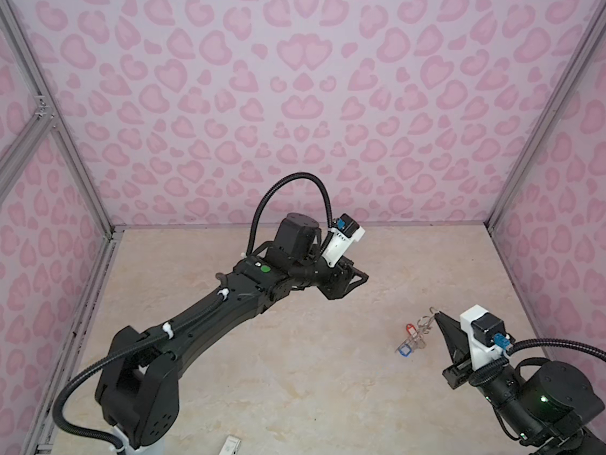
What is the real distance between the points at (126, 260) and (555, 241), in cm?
114.8
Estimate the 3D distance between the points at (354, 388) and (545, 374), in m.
0.485
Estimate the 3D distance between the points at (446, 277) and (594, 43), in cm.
59.6
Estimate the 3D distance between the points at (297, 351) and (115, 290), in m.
0.522
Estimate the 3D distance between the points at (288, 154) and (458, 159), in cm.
45.8
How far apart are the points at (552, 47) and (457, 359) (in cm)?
73.4
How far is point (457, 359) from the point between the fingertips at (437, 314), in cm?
7.7
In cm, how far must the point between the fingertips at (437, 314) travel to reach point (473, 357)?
11.2
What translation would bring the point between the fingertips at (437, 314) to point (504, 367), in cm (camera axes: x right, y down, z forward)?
5.5, 6.1, -9.5
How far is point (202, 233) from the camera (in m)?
1.222
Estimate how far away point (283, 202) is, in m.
1.201
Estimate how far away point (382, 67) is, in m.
0.908
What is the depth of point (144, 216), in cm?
123.4
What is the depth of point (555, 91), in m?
0.930
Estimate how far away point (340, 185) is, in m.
1.154
